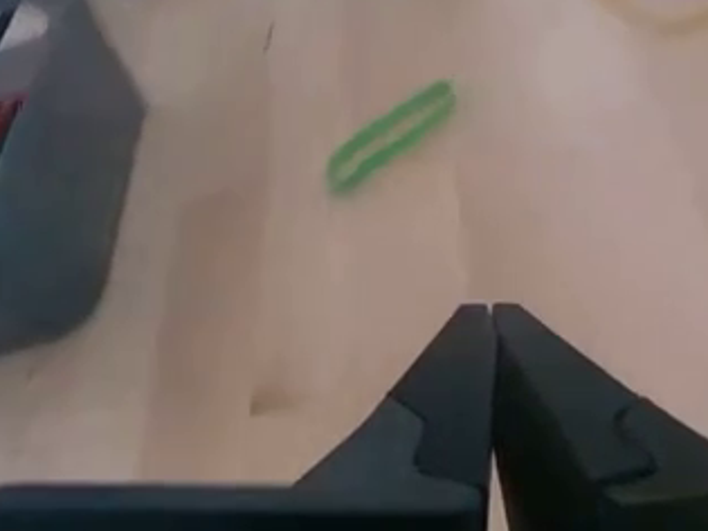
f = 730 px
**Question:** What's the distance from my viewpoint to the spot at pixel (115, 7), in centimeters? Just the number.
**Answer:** 54.0

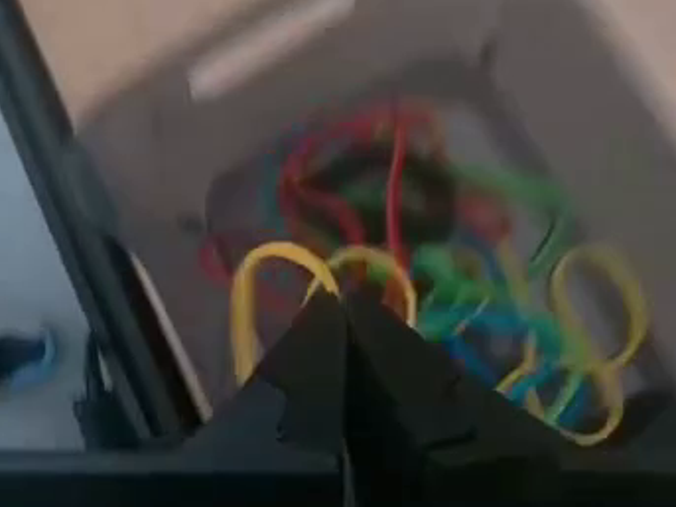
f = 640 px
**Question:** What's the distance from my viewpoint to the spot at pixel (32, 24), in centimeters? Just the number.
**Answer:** 26.3

